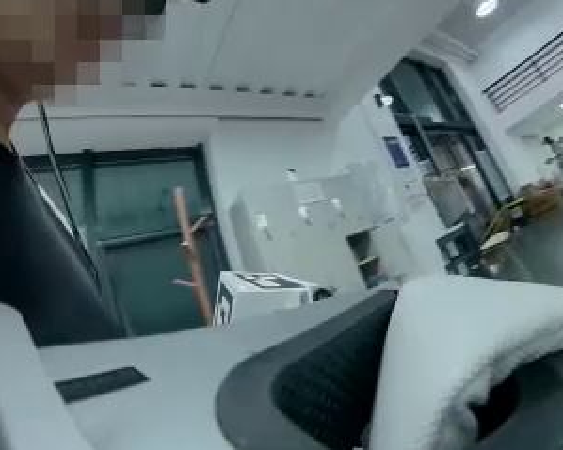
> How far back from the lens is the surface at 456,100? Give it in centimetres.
500.4cm
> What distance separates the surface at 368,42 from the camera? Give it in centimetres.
213.4cm
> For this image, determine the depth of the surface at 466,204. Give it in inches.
120.0in
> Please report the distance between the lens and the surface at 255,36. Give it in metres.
1.942m
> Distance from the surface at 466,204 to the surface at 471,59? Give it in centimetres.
491.2cm
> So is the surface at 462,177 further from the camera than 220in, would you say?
no
